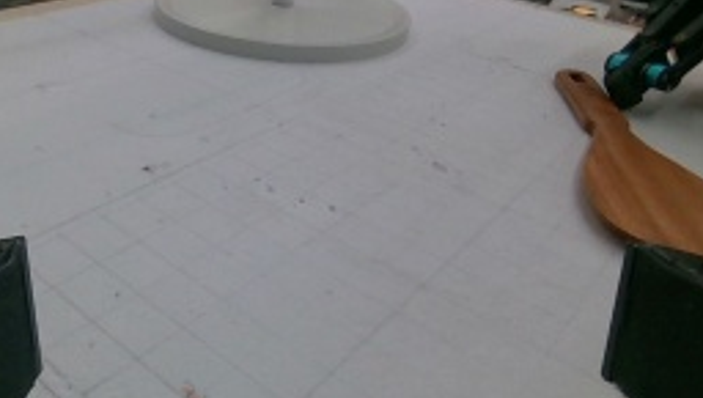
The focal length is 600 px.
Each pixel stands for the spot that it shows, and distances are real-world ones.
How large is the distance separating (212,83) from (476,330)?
236 millimetres

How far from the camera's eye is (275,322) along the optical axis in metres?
0.203

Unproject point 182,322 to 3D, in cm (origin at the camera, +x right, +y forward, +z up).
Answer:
(-5.7, 19.5, -4.2)

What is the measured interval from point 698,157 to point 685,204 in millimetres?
90

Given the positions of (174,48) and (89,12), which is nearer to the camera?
(174,48)

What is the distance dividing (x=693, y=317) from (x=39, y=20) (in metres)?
0.479

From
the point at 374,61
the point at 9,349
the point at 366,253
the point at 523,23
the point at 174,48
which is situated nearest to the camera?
the point at 9,349

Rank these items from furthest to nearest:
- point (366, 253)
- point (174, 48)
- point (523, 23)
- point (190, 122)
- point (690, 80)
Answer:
point (523, 23) > point (690, 80) > point (174, 48) > point (190, 122) > point (366, 253)

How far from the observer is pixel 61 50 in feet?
1.273

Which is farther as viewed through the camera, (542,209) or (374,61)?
(374,61)

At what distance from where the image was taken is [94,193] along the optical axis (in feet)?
0.820

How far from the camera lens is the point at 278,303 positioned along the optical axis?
0.211 metres

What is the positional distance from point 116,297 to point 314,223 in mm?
92

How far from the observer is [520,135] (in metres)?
0.368

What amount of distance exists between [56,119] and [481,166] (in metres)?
0.228

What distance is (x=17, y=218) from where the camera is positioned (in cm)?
22.7

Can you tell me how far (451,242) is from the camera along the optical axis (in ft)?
0.859

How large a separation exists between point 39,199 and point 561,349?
0.701ft

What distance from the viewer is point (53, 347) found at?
17.5 cm

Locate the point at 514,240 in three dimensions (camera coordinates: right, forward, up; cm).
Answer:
(6.9, 27.1, -1.8)

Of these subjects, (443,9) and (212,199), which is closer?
(212,199)

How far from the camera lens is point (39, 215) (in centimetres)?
23.1

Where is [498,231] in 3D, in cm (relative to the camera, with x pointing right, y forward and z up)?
(6.3, 27.5, -1.5)
